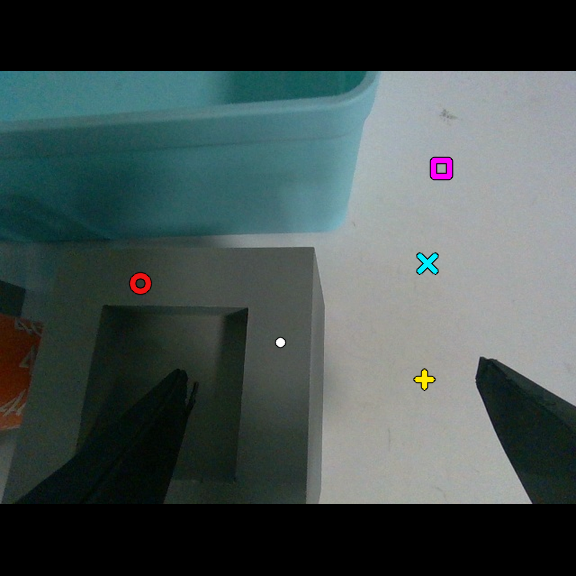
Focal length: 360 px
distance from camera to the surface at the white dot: 4.3 in
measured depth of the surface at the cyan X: 7.6 in
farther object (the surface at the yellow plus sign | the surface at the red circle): The surface at the yellow plus sign
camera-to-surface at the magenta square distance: 8.2 in
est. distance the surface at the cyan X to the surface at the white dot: 4.7 in
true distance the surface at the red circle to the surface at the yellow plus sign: 5.5 in
